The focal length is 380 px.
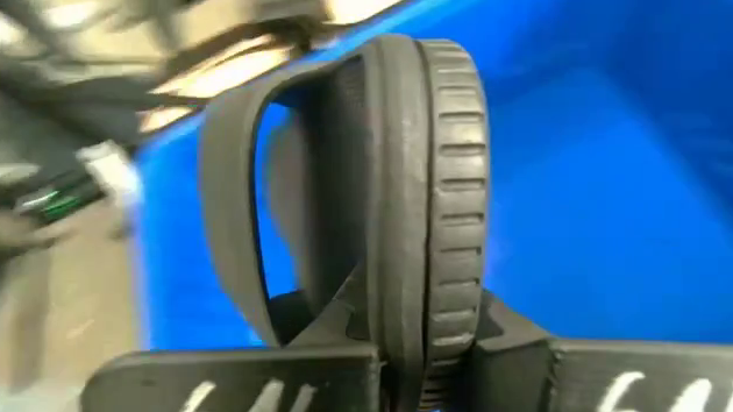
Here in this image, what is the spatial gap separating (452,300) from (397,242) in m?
0.014

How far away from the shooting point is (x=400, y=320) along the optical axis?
0.064m

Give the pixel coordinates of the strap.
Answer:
(229, 193)

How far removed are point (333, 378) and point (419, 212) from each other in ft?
0.113

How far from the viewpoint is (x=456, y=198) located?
0.065 meters

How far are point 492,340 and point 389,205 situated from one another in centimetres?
2.8

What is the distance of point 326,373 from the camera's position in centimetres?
3.5

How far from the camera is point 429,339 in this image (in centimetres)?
6.6

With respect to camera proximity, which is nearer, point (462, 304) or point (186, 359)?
point (186, 359)

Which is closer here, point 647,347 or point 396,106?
point 647,347

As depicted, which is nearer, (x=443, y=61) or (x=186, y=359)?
(x=186, y=359)

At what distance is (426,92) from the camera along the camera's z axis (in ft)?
0.227

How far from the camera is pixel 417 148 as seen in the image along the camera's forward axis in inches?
2.56

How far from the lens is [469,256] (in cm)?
6.6

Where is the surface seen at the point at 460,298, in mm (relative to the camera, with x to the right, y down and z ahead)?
(16, 16, 66)

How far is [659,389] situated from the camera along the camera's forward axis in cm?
3.6

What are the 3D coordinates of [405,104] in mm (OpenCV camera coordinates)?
(7, -18, 67)
